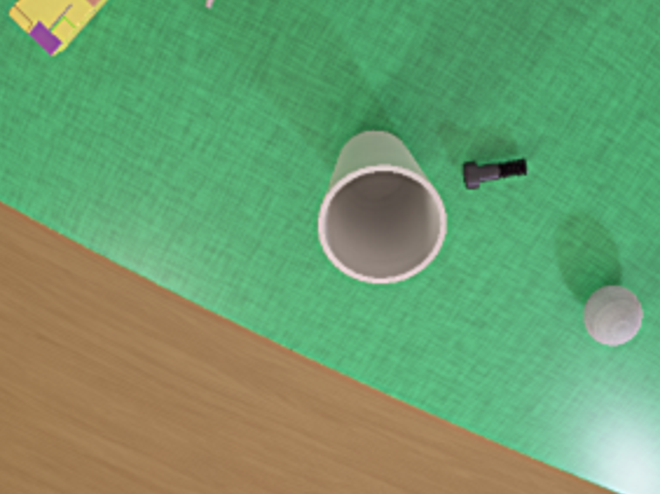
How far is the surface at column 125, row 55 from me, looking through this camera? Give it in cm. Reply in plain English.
It's about 48.0 centimeters away.
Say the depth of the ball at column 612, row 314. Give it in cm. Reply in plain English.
Around 51.2 centimeters.
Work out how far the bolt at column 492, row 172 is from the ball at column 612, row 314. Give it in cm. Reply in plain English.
Estimated: 13.2 centimeters.
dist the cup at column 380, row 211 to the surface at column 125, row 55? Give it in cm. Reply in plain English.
Roughly 19.3 centimeters.
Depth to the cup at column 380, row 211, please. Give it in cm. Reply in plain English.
Maybe 49.7 centimeters.
